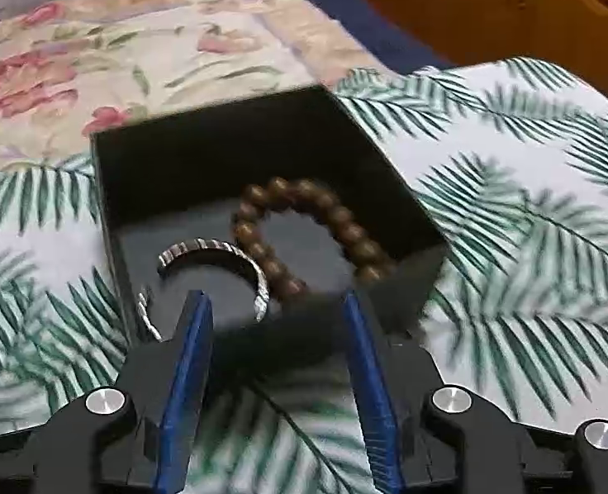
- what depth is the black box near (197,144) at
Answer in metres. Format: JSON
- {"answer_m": 0.257}
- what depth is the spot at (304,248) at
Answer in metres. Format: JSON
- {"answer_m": 0.265}
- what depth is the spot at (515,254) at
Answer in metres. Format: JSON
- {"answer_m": 0.270}
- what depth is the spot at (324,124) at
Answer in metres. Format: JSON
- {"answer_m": 0.271}
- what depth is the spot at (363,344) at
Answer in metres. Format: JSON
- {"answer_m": 0.102}
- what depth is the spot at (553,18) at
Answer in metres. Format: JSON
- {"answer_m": 1.165}
